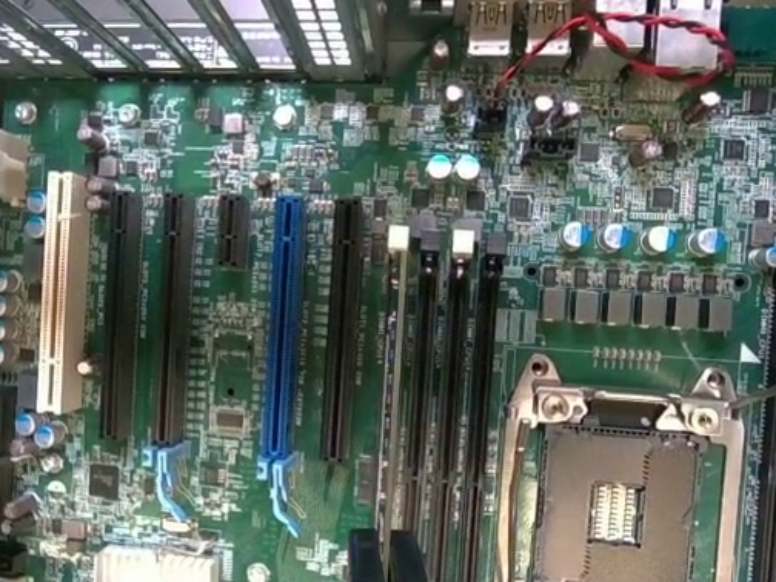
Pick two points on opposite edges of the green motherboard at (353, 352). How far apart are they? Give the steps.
True size ≈ 23.2 cm
Endpoints: (85, 363), (763, 337)
Size in pixels = √((763 − 85)² + (363 − 337)²) = 678 px
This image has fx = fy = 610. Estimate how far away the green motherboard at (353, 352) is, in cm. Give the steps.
Depth = focal length × true size / size in pixels = 610 × 23.2 / 678 = 20.9 cm
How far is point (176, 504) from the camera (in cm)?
22.5
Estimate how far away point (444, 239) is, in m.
0.209
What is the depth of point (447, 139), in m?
0.209
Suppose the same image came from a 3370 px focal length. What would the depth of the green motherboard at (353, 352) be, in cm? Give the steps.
Depth = focal length × true size / size in pixels = 3370 × 23.2 / 678 = 115.3 cm
